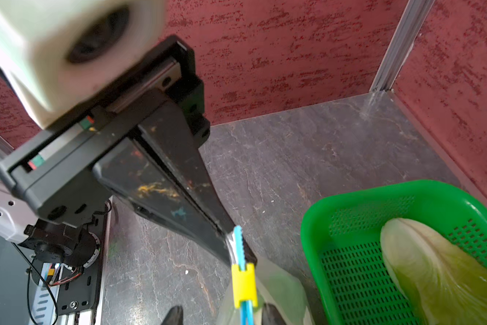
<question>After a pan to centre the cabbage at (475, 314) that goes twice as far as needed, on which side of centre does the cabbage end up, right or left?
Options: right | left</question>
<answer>left</answer>
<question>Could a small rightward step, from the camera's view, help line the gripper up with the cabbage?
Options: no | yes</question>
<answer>yes</answer>
